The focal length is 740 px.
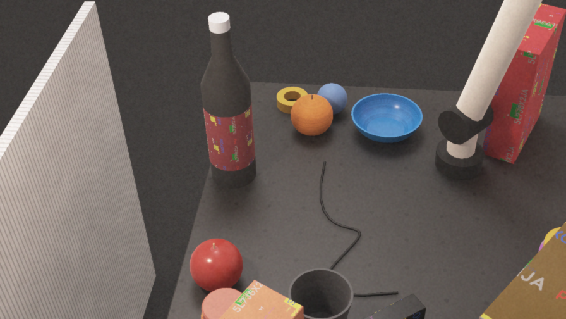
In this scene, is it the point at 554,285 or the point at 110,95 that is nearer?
the point at 554,285

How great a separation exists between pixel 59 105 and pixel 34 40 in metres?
1.675

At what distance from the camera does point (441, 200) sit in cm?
118.7

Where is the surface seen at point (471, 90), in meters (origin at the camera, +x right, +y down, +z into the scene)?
(0.285, -0.103, 1.112)

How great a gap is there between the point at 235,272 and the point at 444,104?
0.565 m

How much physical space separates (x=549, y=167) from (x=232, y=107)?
21.56 inches

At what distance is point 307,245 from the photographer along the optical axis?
1.123 meters

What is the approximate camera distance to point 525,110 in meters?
1.171

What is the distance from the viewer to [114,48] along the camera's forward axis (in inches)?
107.18

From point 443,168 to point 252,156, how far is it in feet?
1.041

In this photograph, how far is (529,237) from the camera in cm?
112.3

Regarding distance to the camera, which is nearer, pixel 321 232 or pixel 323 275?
pixel 323 275

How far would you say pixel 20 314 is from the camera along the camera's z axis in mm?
1143

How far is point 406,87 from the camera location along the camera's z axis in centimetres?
249.2

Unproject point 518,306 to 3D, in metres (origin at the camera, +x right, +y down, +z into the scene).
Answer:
(0.211, 0.131, 0.660)

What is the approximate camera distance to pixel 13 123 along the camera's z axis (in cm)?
111.2

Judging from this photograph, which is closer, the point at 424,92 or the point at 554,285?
the point at 554,285

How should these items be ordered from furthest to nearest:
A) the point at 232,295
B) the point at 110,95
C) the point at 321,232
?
the point at 110,95 → the point at 321,232 → the point at 232,295

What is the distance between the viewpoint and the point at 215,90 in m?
1.097

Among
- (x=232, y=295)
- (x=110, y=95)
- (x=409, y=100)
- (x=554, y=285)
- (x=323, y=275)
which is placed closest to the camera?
(x=554, y=285)

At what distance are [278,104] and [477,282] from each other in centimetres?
50.6

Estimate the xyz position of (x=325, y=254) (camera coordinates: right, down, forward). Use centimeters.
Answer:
(6.3, 14.3, 110.9)

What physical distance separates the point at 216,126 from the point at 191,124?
1253 mm
